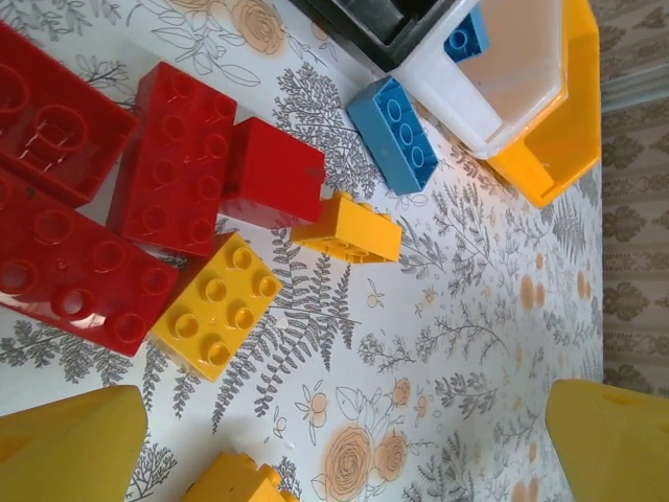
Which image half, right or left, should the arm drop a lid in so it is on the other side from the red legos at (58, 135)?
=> right
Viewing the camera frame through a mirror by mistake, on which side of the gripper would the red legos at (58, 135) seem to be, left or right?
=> right
